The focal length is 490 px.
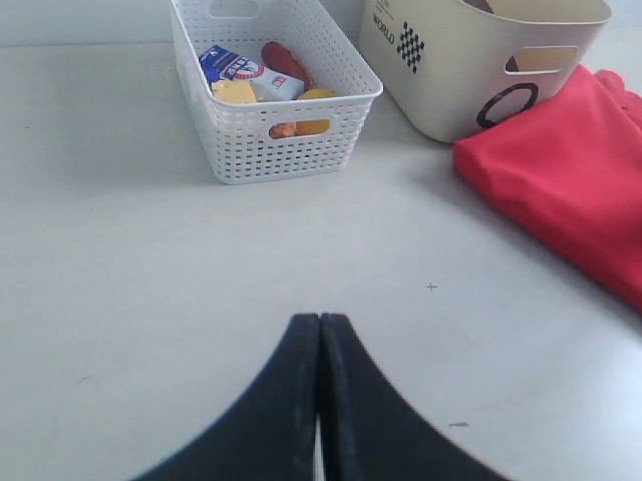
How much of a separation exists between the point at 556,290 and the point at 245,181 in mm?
268

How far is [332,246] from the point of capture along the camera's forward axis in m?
0.39

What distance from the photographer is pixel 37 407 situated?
0.903ft

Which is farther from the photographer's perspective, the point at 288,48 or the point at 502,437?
the point at 288,48

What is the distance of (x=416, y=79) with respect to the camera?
1.615ft

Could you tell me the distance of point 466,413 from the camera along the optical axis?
1.030ft

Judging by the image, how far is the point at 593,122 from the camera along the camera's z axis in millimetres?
526

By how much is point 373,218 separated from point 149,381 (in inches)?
8.45

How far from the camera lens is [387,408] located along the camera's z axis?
7.7cm

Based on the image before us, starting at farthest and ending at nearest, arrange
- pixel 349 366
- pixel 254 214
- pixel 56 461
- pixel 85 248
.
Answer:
pixel 254 214 > pixel 85 248 > pixel 56 461 > pixel 349 366

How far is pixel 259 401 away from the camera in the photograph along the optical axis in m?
0.08

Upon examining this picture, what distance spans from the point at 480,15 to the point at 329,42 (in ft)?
0.45

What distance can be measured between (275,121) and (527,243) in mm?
240

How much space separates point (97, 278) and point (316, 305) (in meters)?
0.15

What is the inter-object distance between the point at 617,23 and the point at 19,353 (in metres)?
0.91

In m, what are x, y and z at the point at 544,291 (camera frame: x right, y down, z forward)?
(0.179, 0.058, 0.396)

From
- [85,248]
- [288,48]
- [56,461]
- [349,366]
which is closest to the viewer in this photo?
[349,366]

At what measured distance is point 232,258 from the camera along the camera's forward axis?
14.39 inches

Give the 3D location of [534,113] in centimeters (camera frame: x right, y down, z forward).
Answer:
(21.1, -10.3, 48.9)

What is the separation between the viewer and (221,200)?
1.324ft

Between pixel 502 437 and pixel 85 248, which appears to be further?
pixel 85 248

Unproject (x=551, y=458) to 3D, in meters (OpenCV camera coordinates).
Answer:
(0.141, 0.146, 0.303)

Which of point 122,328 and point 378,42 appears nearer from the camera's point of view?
point 122,328
